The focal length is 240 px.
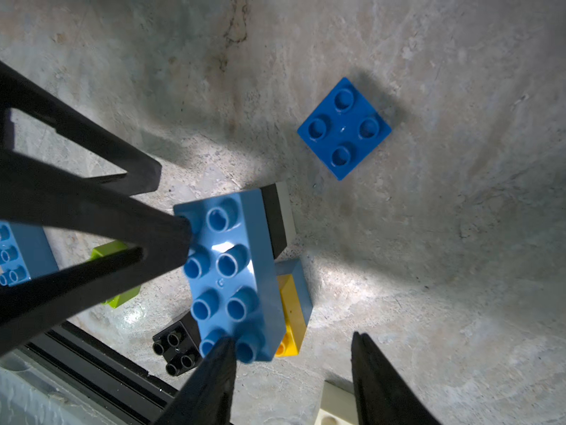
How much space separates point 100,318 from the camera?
0.676 feet

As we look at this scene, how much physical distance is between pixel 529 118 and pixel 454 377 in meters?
0.134

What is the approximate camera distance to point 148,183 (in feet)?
0.479

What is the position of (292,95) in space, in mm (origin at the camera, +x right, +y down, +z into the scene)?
(5, -59, 128)

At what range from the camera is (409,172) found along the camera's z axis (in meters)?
0.121

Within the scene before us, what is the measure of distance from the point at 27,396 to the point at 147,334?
0.615 ft

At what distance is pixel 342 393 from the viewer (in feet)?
0.502

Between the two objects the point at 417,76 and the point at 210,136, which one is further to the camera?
the point at 210,136

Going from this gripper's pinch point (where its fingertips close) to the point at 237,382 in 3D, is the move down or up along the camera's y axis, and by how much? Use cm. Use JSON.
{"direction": "down", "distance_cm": 6.9}

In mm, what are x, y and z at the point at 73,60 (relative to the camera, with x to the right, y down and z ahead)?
(-135, -92, 157)

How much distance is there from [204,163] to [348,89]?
0.305 ft

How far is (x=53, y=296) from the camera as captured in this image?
0.212ft

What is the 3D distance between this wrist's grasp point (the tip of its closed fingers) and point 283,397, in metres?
0.107

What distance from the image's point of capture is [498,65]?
4.05 inches

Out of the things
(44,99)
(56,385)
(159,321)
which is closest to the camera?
(44,99)

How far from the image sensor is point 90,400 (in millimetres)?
227

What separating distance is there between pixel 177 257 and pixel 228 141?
0.078m

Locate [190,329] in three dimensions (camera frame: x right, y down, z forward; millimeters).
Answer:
(-61, 72, 161)

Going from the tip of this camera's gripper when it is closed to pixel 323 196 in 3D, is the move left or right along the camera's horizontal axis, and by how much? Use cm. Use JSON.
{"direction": "right", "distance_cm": 2.0}

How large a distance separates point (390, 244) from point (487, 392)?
3.92 inches

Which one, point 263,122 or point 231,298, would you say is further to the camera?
point 263,122

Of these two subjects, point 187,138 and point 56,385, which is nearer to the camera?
point 187,138

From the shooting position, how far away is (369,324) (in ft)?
0.475

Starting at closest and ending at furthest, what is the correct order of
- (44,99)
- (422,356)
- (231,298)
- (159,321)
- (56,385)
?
1. (231,298)
2. (44,99)
3. (422,356)
4. (159,321)
5. (56,385)

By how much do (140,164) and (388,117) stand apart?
137 millimetres

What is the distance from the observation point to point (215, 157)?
0.146m

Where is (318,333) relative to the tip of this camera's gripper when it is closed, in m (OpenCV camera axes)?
(0.020, 0.023, 0.059)
